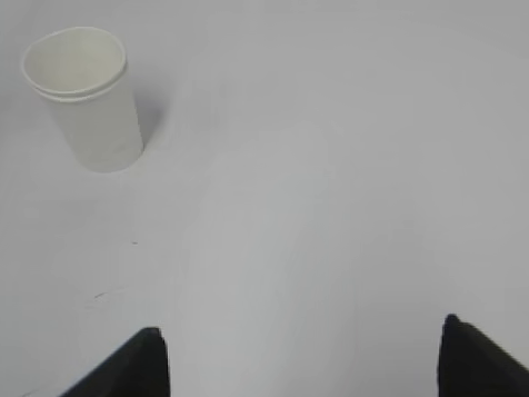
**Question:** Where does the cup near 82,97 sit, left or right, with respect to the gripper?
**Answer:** left

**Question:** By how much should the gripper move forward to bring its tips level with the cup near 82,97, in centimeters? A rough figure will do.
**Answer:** approximately 28 cm

